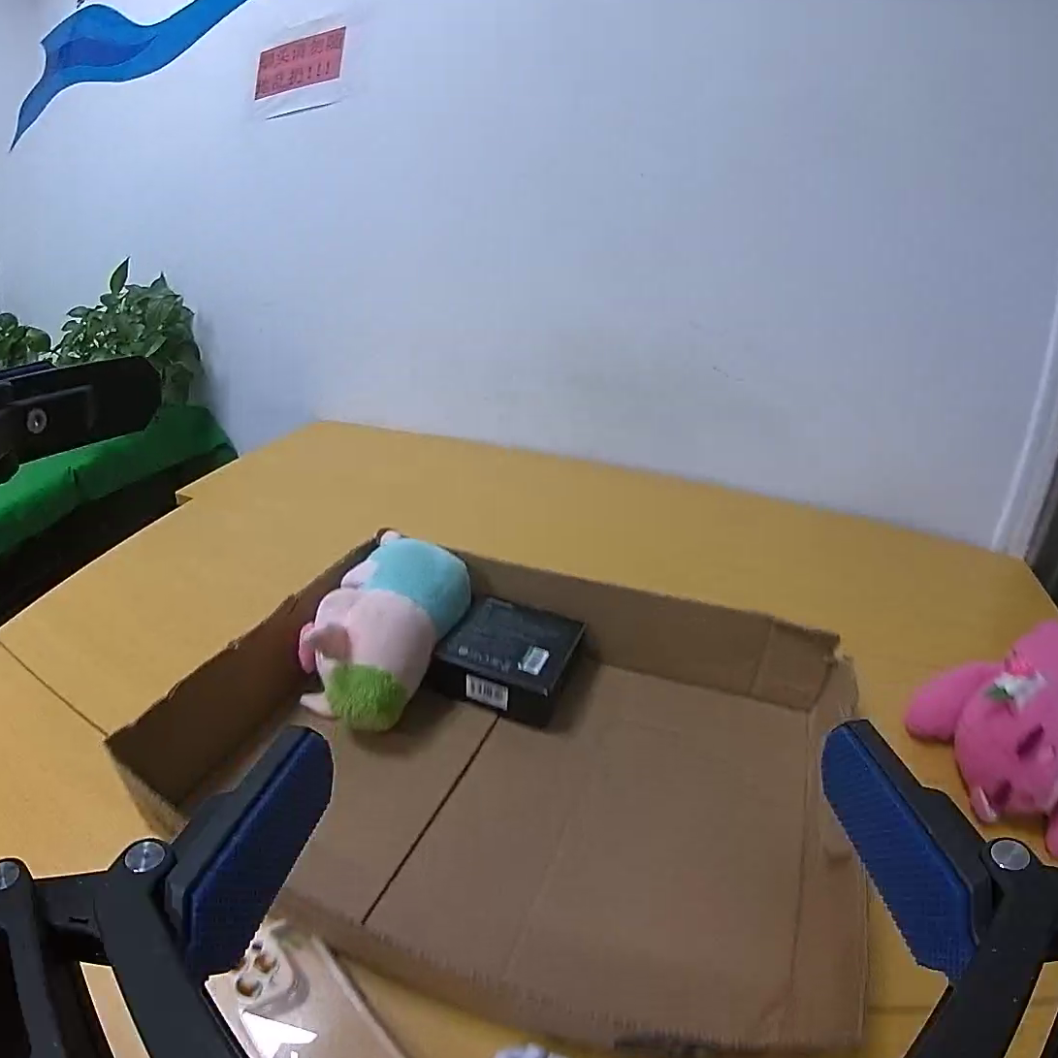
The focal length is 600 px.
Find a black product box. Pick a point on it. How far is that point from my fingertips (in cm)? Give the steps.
Where the fingertips would meet: pixel (577, 714), depth ≈ 12.9 cm
Black product box: pixel (511, 651), depth ≈ 48.6 cm
Ahead = object depth - fingertip depth = 48.6 - 12.9 = 35.7 cm
Right of the fingertips ≈ -5.1 cm
Down from the fingertips ≈ 4.7 cm
Distance = √(ahead² + right² + down²) = √(35.7² + (-5.1)² + 4.7²) = 36.4 cm
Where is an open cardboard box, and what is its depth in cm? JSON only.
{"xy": [632, 801], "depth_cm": 41.5}
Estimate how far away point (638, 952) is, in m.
0.31
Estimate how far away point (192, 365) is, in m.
1.13
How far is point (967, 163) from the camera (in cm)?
61.6
